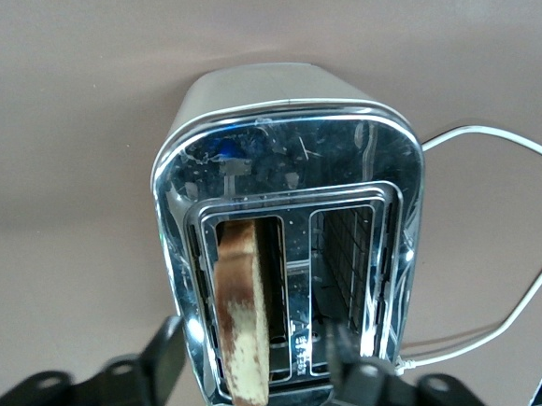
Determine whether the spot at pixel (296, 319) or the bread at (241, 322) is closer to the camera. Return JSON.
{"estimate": "bread at (241, 322)"}
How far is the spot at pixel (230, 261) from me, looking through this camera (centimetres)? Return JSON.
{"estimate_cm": 18.8}
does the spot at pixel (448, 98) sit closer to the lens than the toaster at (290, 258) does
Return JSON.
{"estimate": false}
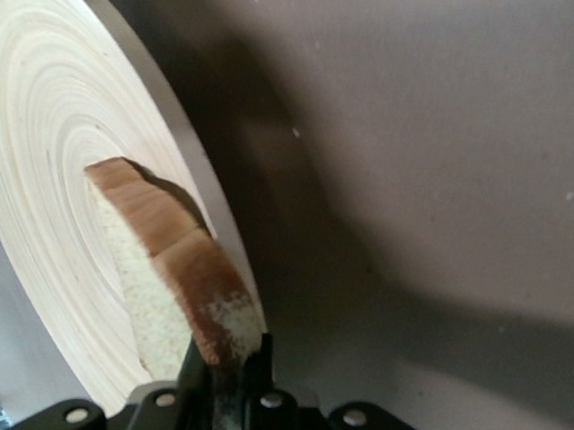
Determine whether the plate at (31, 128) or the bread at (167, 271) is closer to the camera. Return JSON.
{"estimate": "bread"}
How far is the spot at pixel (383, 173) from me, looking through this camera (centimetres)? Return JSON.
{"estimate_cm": 15.2}
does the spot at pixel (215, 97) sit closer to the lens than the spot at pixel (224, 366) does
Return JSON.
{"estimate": false}
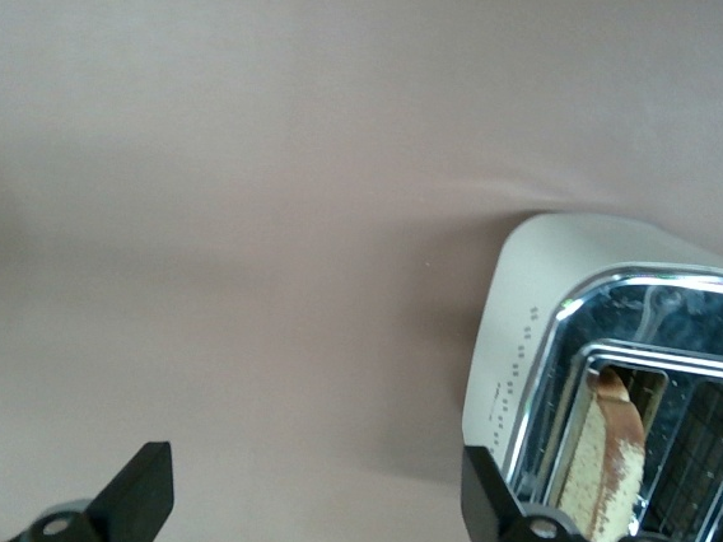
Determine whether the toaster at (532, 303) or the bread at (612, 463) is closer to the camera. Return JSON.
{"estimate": "bread"}
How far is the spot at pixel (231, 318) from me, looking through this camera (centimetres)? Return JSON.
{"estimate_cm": 48.1}
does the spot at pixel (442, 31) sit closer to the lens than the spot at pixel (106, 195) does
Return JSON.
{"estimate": true}
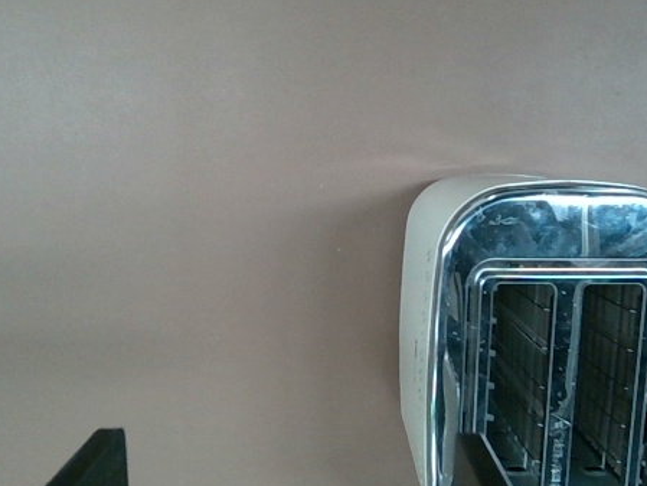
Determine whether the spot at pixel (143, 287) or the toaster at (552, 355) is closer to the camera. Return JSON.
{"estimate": "toaster at (552, 355)"}
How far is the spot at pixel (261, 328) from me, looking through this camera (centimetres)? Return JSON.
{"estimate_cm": 51.2}
